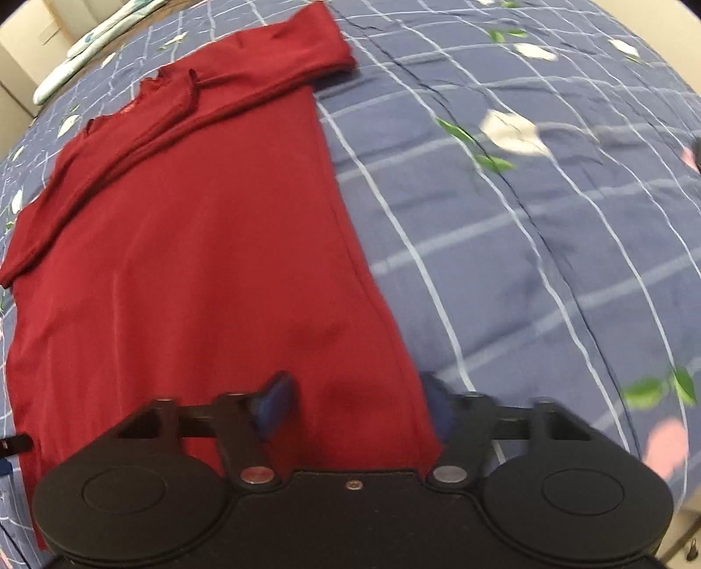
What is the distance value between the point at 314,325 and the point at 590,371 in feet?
0.489

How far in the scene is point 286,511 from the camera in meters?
0.047

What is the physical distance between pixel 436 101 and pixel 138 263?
0.812 ft

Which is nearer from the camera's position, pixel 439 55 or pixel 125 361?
pixel 125 361

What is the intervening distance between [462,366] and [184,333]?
15.1cm

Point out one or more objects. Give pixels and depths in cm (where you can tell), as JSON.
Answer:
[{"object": "bedspread", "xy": [525, 244], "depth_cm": 16.6}, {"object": "rolled pale cloth", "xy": [91, 49]}]

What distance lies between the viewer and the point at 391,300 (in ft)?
0.547

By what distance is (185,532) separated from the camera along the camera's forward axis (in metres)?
0.038

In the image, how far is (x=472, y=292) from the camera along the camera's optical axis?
16.2cm

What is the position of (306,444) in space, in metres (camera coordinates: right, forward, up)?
(-0.022, 0.137, -0.064)

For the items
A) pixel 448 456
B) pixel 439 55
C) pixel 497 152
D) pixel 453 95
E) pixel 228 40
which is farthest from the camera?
pixel 228 40

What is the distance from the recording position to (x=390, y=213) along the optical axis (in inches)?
7.18

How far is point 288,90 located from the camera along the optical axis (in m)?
0.231

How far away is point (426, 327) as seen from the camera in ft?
0.525

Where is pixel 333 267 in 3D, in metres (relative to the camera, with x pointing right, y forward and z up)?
(-0.011, 0.169, 0.018)

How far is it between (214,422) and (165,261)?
0.498ft

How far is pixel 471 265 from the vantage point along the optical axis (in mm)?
167

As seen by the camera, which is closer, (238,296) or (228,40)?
(238,296)
